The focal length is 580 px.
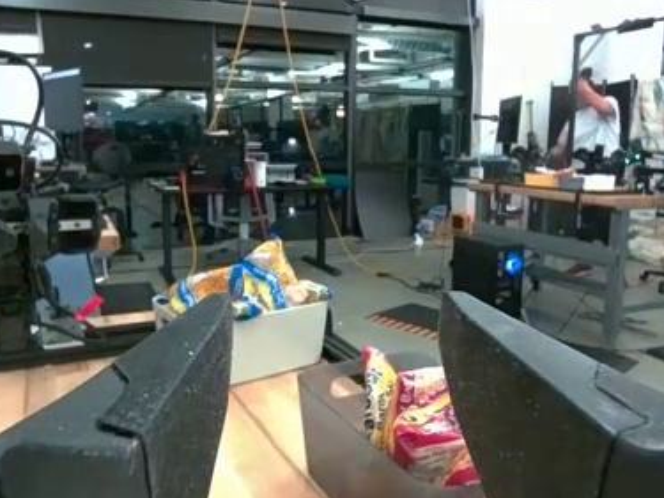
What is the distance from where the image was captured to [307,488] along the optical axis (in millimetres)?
469

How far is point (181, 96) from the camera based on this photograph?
459.6cm

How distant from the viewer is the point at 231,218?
4.541 meters

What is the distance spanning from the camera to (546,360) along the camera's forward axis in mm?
80

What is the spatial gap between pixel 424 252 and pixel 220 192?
84.31 inches

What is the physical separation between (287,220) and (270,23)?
1.697m

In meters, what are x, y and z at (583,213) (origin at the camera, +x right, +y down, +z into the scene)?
(1.454, -0.208, 3.436)

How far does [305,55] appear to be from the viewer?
4.991 m

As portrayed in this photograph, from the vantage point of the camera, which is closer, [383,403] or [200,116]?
[383,403]

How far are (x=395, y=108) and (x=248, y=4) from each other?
5.428 ft

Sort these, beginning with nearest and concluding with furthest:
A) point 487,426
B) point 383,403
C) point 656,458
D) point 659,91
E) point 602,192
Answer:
point 656,458 → point 487,426 → point 383,403 → point 602,192 → point 659,91

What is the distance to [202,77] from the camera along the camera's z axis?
462.9 centimetres

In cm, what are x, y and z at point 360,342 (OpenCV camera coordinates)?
(14.8, 50.6, 317.3)

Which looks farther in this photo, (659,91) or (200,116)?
(200,116)

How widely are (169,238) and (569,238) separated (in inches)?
111.23

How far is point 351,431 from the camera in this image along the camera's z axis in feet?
1.351

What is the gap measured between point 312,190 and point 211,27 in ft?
5.166

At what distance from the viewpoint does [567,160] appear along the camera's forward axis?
11.965 ft

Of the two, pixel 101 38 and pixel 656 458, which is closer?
pixel 656 458

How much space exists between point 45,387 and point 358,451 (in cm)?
39.9

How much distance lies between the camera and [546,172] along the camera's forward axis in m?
3.556

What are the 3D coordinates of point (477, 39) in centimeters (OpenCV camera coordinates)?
(137.6, -199.3, 551.8)

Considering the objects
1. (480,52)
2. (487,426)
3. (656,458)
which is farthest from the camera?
(480,52)
